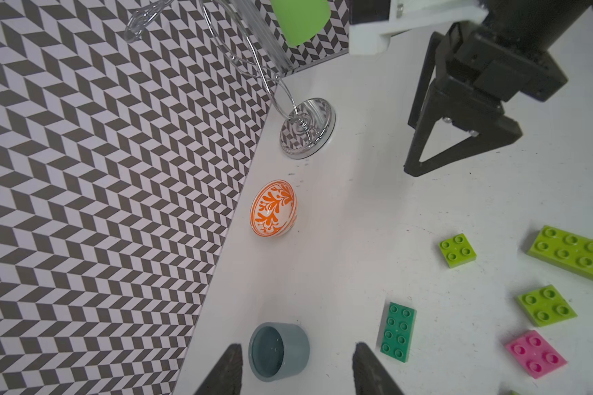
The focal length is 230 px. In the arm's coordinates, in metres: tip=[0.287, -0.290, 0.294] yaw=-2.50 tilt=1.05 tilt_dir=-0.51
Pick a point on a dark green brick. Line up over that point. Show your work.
Dark green brick: pixel (397, 332)
Spot straight below the gripper: (408, 341)
Offset right in the picture ≈ -0.012 m
Offset up in the picture ≈ 0.011 m
Picture right, in the arm's axes = (cos(yaw), sin(yaw)) = (cos(-2.50), sin(-2.50)) = (-0.801, -0.598)
Picture up, in the arm's axes = (-sin(yaw), cos(yaw)) = (0.598, -0.801)
Move = offset right × picture right + offset up × picture up = -0.012 × (-0.801, -0.598) + 0.011 × (0.598, -0.801) = (0.016, -0.002) m
Goal = tip + move = (0.287, -0.290) + (0.016, -0.002) = (0.303, -0.292) m
Distance to move = √(0.016² + (-0.002)²) = 0.016 m
Lined up before moving (within 0.02 m)? 0.016 < 0.02, so yes
